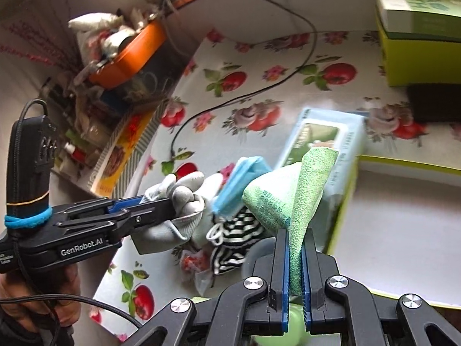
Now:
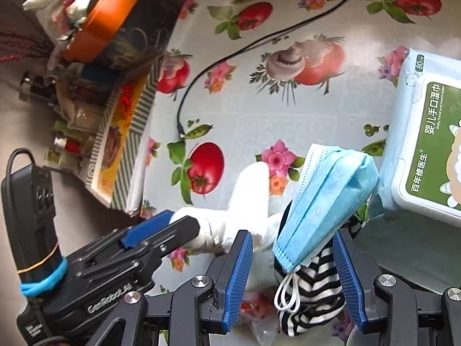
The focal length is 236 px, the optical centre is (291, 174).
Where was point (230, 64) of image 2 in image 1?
[211, 114]
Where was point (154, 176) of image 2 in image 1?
[147, 183]
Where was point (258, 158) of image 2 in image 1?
[218, 172]
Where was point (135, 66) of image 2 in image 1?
[143, 103]
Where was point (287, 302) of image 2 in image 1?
[213, 238]
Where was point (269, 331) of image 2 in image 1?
[205, 279]
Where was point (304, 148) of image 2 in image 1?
hidden
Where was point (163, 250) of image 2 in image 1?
moved
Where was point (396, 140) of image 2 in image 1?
[281, 153]
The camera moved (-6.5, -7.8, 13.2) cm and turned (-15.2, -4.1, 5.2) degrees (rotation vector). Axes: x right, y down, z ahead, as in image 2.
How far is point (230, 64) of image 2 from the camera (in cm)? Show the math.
Match in image 1: (211, 114)
Lens distortion: too large to triangulate
Depth ≈ 30.6 cm
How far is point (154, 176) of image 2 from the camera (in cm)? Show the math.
Match in image 1: (147, 183)
Lens distortion: too large to triangulate
Depth ≈ 33.1 cm
